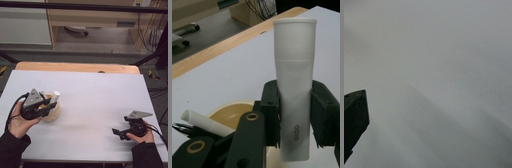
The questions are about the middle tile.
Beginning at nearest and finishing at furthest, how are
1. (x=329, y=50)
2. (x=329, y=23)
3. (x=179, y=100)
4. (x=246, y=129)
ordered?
(x=246, y=129) → (x=179, y=100) → (x=329, y=50) → (x=329, y=23)

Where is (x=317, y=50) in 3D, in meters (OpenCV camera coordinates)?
(0.164, -0.088, 0.385)

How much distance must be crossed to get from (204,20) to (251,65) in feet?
6.690

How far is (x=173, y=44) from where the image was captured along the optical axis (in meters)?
1.644

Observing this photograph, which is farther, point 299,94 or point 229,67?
point 229,67

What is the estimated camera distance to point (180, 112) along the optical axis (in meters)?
0.321

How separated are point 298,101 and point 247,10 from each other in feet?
6.193

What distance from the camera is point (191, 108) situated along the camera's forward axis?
0.323 m

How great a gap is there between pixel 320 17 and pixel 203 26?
5.914ft

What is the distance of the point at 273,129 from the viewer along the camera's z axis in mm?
76

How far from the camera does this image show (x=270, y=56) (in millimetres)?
396

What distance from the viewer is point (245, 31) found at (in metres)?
0.550

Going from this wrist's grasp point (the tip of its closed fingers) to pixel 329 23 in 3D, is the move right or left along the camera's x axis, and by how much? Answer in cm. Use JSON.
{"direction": "right", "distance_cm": 21.7}

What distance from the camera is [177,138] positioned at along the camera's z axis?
0.283m

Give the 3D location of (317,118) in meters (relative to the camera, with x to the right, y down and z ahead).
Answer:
(0.034, 0.019, 0.080)

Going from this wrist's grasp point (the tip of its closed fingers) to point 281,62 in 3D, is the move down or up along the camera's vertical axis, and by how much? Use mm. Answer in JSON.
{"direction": "up", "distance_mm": 20}

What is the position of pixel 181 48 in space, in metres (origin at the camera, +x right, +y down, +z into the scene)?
(-0.768, -0.369, 1.701)

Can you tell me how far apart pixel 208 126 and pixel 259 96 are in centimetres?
16.3

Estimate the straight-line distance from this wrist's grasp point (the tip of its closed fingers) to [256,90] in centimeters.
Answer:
21.6

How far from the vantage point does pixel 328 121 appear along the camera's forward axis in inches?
2.79

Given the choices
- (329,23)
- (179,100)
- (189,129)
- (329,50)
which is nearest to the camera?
(189,129)

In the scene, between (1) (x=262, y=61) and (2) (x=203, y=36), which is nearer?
(1) (x=262, y=61)

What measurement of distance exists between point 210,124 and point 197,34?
1918 mm

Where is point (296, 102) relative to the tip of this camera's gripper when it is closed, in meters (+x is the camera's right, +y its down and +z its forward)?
(-0.002, 0.003, -0.024)

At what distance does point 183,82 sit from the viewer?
15.04 inches

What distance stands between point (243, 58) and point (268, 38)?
4.43 inches
